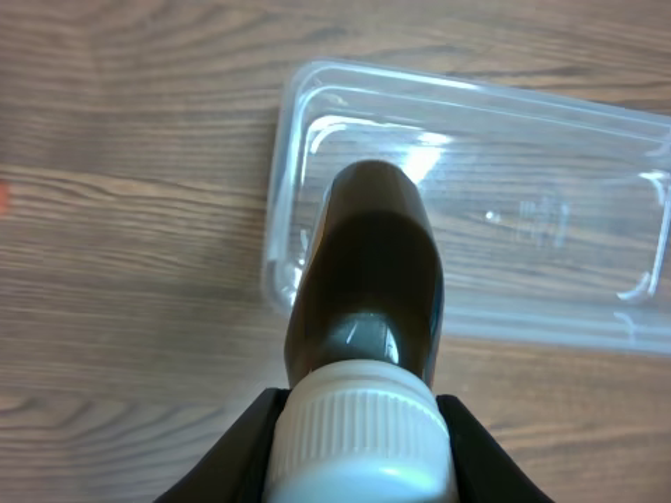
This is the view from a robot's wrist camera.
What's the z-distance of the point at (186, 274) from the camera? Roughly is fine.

The camera is 33 centimetres from the point at (186, 274).

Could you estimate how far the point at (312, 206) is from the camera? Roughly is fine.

The depth is 33 centimetres.

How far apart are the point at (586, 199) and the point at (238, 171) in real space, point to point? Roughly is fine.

Roughly 27 centimetres in a straight line.

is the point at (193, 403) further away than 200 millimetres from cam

Yes

